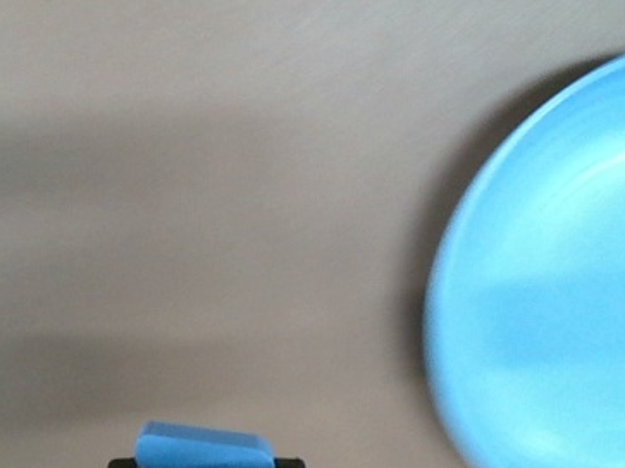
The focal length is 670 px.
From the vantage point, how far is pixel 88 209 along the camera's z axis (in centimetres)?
24.9

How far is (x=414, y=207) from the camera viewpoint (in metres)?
0.264

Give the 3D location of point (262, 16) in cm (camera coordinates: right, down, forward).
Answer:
(-1.8, -7.9, 24.3)

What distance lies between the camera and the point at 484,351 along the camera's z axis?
0.895 ft

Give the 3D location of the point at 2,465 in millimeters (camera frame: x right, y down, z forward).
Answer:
(-130, 97, 265)

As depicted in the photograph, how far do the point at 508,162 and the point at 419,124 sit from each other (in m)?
0.035

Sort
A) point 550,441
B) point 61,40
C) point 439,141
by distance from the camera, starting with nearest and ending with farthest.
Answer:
point 61,40 < point 439,141 < point 550,441

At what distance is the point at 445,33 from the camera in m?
0.252

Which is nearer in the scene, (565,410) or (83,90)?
(83,90)

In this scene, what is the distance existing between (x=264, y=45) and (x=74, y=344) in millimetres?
138

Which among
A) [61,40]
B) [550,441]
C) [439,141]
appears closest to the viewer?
[61,40]

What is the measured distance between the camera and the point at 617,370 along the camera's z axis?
0.936ft

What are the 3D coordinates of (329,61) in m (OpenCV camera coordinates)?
(0.006, -0.064, 0.249)

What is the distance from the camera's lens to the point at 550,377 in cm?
28.1

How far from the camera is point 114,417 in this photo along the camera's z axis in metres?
0.267

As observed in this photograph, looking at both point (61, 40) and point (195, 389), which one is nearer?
point (61, 40)

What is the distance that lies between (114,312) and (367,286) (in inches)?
3.98

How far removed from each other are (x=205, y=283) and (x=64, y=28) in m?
0.108

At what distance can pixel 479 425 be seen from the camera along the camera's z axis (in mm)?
272

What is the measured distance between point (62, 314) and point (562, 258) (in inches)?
7.81

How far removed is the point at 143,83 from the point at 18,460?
0.164 meters

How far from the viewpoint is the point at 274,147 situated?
9.96 inches
